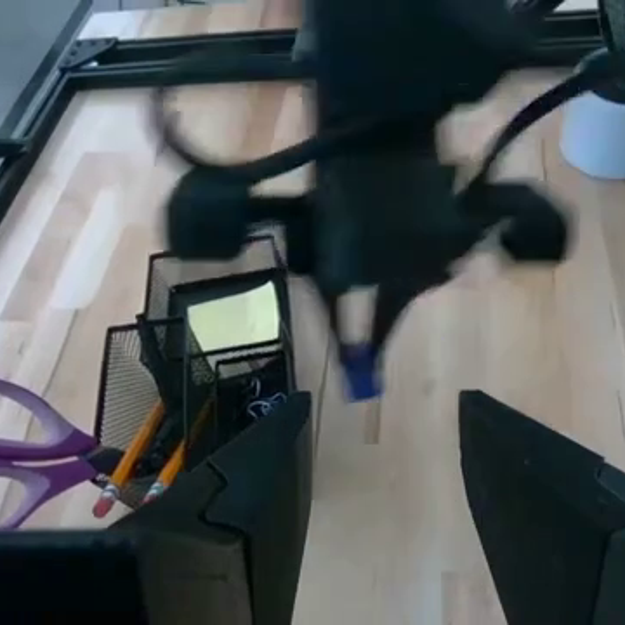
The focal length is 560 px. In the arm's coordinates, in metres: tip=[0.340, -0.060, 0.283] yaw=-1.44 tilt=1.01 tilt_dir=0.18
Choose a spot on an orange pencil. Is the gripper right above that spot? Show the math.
Orange pencil: at (124, 469)
Where the gripper would land: below the picture
Gap right in the picture ≈ -0.140 m
Gap up in the picture ≈ 0.070 m
Picture right, in the arm's axes = (cos(yaw), sin(yaw)) = (cos(-1.44), sin(-1.44)) = (0.130, -0.991)
Picture up, in the arm's axes = (-sin(yaw), cos(yaw)) = (0.991, 0.130)
Move = gap right * picture right + gap up * picture up = -0.140 * (0.130, -0.991) + 0.070 * (0.991, 0.130) = (0.051, 0.148) m
Target = tip + move = (0.340, -0.060) + (0.051, 0.148) = (0.391, 0.088) m
Distance to move = sqrt(0.051^2 + 0.148^2) = 0.157 m
Lined up (within 0.02 m)? 0.157 >= 0.02, so no
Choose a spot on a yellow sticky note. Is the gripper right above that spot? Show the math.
Yellow sticky note: at (235, 320)
Where the gripper would land: below the picture
Gap right in the picture ≈ -0.115 m
Gap up in the picture ≈ 0.234 m
Picture right, in the arm's axes = (cos(yaw), sin(yaw)) = (cos(-1.44), sin(-1.44)) = (0.130, -0.991)
Picture up, in the arm's axes = (-sin(yaw), cos(yaw)) = (0.991, 0.130)
Move = gap right * picture right + gap up * picture up = -0.115 * (0.130, -0.991) + 0.234 * (0.991, 0.130) = (0.217, 0.144) m
Target = tip + move = (0.340, -0.060) + (0.217, 0.144) = (0.557, 0.084) m
Distance to move = sqrt(0.217^2 + 0.144^2) = 0.260 m
Lined up (within 0.02 m)? 0.260 >= 0.02, so no
